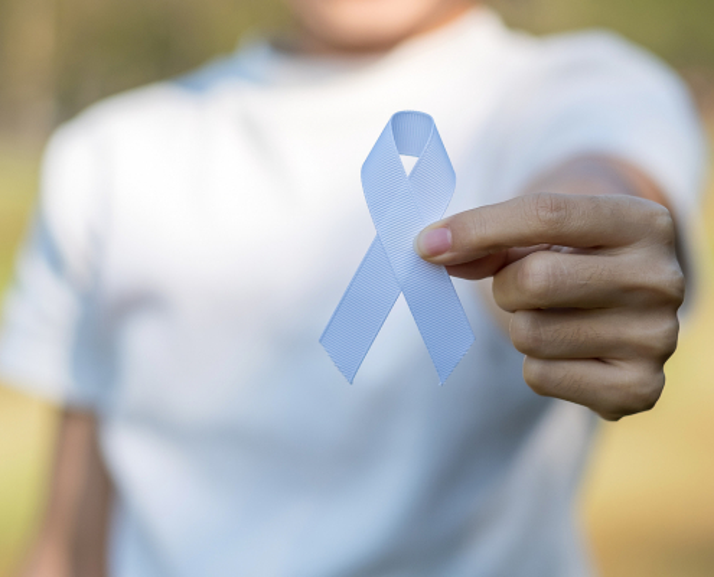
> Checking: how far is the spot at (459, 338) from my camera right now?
16.6 inches
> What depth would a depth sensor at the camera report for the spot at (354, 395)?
23.7 inches
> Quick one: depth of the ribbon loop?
16.2 inches
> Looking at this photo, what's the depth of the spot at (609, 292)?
15.9 inches
